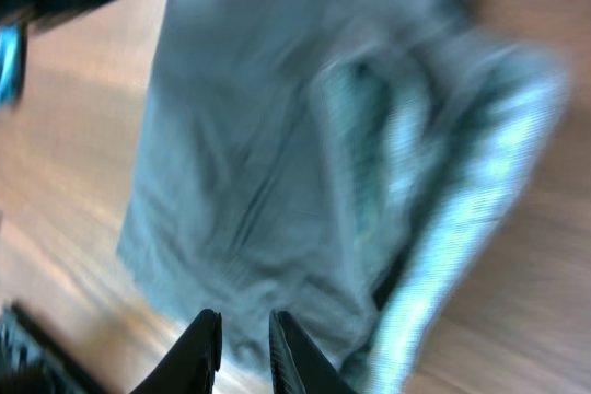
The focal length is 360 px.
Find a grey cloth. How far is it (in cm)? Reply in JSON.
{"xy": [349, 119], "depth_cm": 24.9}
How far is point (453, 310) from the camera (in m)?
0.228
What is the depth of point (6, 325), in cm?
51.2
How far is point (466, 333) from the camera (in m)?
0.224
